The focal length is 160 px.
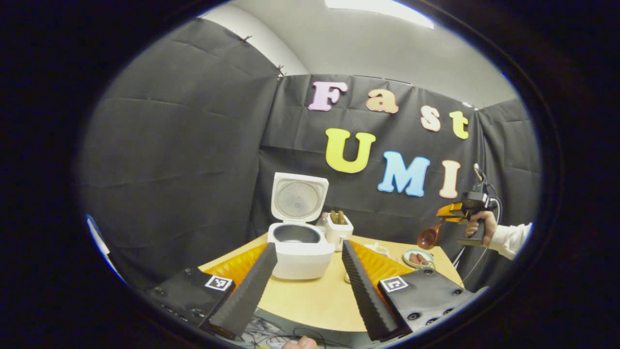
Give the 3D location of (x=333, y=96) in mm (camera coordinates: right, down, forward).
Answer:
(192, -741, 1110)

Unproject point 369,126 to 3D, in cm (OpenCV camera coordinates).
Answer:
(42.7, -40.7, 101.7)

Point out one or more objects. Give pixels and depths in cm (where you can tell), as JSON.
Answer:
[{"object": "white toaster", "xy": [337, 228], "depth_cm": 75.3}, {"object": "white rice cooker", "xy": [300, 247], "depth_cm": 49.1}, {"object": "wooden table", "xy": [310, 300]}, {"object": "dark wooden spoon", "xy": [428, 237]}, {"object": "white sleeve", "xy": [511, 240]}]

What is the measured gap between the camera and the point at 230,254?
56.2 cm

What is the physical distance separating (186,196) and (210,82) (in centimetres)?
78.3

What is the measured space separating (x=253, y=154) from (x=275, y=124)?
0.35 meters

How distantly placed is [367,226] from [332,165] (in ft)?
1.90

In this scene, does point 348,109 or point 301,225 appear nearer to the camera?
point 301,225

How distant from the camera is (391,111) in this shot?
95.8cm

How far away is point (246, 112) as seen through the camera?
990 millimetres

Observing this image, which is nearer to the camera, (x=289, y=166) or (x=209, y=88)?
(x=209, y=88)

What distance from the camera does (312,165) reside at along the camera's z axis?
1.14 meters

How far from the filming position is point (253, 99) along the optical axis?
1022 mm

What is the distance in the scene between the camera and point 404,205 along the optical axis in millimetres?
953

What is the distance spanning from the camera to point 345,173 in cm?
107.8

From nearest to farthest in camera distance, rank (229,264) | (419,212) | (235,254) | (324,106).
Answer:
(229,264)
(235,254)
(419,212)
(324,106)

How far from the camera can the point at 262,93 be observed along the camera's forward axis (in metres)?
1.09

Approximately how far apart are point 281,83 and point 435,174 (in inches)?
62.95
